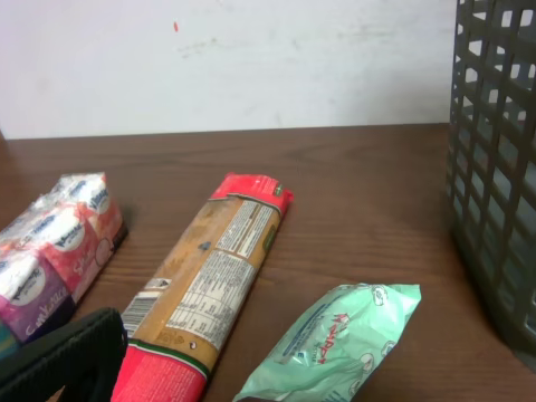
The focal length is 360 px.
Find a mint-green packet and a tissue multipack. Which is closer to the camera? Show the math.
Mint-green packet: at (342, 334), depth: about 22.7 cm
Tissue multipack: at (29, 268), depth: about 26.9 cm
Comparison: 22.7 < 26.9
Answer: mint-green packet
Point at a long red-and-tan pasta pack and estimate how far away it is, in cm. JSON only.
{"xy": [212, 278], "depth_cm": 29.5}
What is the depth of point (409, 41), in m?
0.53
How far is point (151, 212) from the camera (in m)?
0.43
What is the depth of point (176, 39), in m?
0.54
